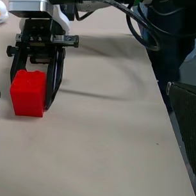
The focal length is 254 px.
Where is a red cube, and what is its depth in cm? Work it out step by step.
Pixel: (28, 93)
Edge pixels: (26, 116), (29, 71)
Apparent span = √((29 − 26)² + (116 − 71)²) = 45 px
True span ≈ 4.8 cm
Distance = focal length × true span ÷ apparent span = 254 × 4.8 ÷ 45 = 27.1 cm
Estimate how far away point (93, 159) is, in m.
0.23
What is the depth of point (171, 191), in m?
0.20
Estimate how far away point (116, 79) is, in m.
0.33
